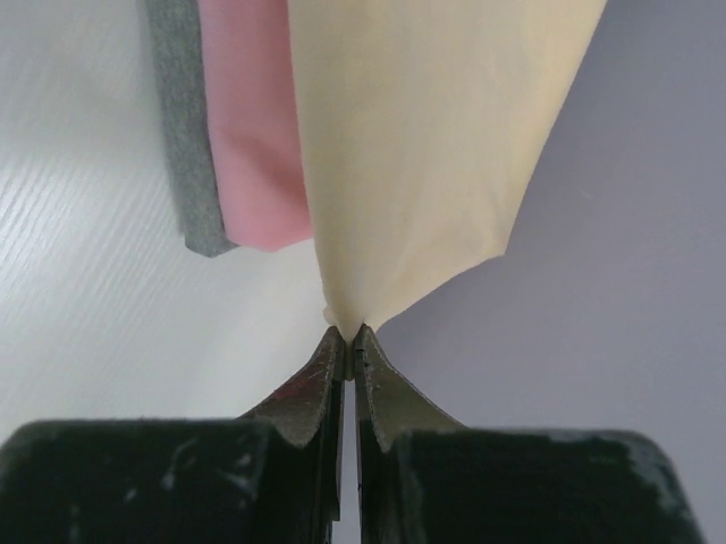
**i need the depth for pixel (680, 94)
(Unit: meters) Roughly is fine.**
about 0.33 m

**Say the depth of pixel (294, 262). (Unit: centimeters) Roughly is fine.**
about 29 cm

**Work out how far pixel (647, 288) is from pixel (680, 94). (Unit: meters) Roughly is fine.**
about 0.15 m

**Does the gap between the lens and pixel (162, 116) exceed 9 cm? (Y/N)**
Y

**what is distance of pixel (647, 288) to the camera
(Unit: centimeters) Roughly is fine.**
about 31 cm

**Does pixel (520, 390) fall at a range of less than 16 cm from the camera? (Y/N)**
N

